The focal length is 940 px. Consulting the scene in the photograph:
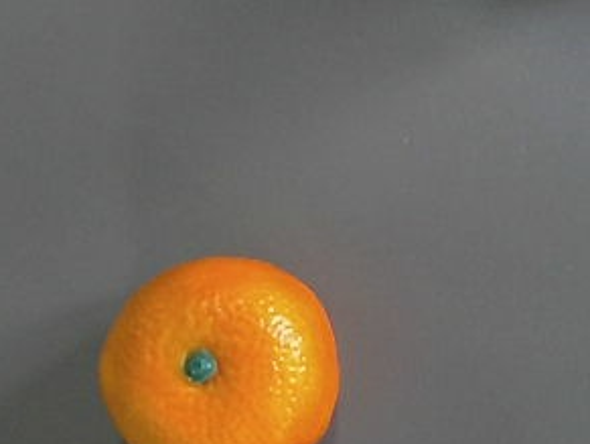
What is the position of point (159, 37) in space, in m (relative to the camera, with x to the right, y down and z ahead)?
(-0.050, -0.069, 0.353)

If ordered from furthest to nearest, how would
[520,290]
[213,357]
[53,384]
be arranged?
[53,384] > [520,290] > [213,357]

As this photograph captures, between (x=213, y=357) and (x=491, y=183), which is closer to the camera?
(x=213, y=357)

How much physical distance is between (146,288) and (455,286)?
103 mm

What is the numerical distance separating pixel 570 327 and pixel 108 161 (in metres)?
0.175

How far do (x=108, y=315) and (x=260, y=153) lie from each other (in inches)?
3.08

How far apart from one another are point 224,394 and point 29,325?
0.103m

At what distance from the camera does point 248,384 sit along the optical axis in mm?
276

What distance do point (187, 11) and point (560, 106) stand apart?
0.142 meters

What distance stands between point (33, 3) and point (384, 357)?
0.187m

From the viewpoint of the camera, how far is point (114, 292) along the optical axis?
13.52 inches

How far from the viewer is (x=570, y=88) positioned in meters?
0.321

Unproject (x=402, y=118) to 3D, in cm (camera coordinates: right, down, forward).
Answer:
(3.8, -3.7, 33.2)

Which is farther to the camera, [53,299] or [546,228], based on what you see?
[53,299]

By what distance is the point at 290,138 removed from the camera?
1.111 feet

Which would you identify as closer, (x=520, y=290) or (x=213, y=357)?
(x=213, y=357)

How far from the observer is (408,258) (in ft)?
1.066

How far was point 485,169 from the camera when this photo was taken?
0.324m

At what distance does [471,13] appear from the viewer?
332mm

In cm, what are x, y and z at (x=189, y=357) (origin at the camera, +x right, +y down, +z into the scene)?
(-3.0, 3.9, 27.9)

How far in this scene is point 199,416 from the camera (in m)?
0.276

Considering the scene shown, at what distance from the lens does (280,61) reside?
34.3 centimetres

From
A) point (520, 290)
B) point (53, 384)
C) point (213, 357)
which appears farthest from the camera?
point (53, 384)
